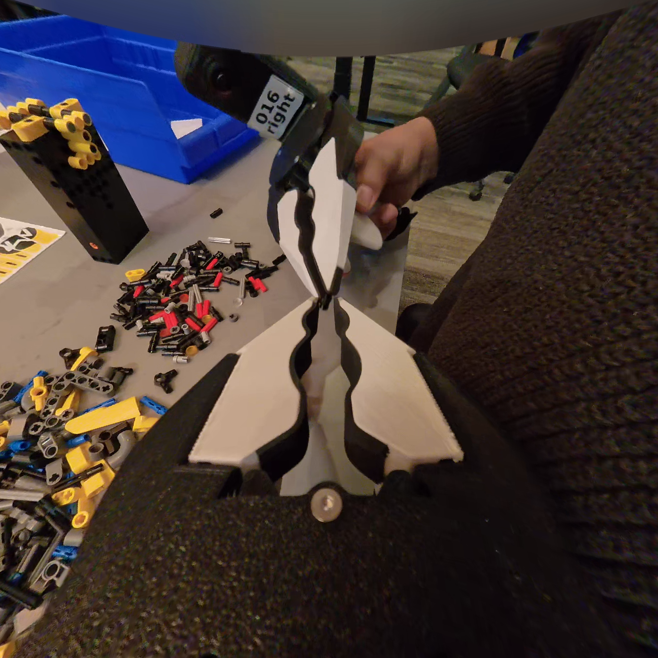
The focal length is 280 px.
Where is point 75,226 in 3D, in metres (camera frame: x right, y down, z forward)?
(-0.212, -0.086, 0.231)

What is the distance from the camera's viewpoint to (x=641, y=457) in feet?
0.234

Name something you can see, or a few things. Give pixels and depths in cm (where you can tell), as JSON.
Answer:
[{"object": "dark sweater", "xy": [534, 320], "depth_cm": 11.2}, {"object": "blue bin", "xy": [124, 107], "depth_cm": 28.7}, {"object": "small black pin", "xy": [325, 302]}]

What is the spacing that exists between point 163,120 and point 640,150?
36.6 cm

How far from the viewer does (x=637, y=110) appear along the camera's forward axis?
0.091m

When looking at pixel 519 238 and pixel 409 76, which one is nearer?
pixel 519 238

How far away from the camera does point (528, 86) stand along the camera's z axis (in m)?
0.237

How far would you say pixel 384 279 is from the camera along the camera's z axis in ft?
0.914

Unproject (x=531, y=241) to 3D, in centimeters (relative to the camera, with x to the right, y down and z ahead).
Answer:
(9.1, -3.9, 12.4)

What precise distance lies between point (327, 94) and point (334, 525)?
0.244 metres

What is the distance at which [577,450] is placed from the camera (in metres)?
0.086

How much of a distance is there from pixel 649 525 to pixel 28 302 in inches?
14.83

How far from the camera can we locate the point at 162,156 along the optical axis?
0.324m

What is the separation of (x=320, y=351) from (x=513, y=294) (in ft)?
0.454

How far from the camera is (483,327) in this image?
0.459 feet

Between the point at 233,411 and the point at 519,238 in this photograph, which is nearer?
the point at 233,411

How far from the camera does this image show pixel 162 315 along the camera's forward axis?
23.0cm

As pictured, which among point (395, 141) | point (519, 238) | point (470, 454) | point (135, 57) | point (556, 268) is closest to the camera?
point (470, 454)
